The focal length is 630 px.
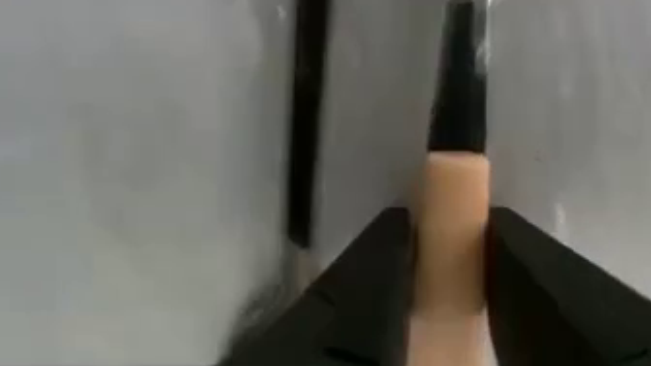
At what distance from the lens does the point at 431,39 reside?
0.324 feet

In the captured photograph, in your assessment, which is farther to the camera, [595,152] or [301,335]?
[595,152]

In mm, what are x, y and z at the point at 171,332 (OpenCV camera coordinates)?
(-27, 27, 120)

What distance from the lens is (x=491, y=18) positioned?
3.84 inches

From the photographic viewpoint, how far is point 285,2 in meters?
0.099

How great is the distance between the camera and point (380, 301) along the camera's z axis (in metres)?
0.073

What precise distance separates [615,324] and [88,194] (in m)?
0.086

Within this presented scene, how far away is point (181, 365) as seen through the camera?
0.123m

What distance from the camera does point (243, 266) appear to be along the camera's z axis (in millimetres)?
115

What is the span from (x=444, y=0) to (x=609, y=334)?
5.5 centimetres

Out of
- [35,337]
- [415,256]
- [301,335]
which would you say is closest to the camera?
[301,335]

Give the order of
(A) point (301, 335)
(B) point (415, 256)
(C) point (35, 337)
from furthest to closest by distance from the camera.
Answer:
(C) point (35, 337)
(B) point (415, 256)
(A) point (301, 335)

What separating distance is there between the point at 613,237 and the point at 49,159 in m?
0.098

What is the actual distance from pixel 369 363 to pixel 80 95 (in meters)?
0.071

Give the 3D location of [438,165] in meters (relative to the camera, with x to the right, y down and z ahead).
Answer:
(0.017, -0.003, 0.094)

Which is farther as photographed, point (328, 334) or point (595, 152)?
point (595, 152)

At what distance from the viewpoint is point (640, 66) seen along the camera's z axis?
3.86 inches

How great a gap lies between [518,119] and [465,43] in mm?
18

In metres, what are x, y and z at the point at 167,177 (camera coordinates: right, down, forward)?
(-0.026, -0.001, 0.111)

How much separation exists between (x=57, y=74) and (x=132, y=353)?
0.170ft

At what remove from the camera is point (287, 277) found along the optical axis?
11.5 cm

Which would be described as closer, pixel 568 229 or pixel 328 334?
pixel 328 334

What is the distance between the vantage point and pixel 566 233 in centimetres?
10.8
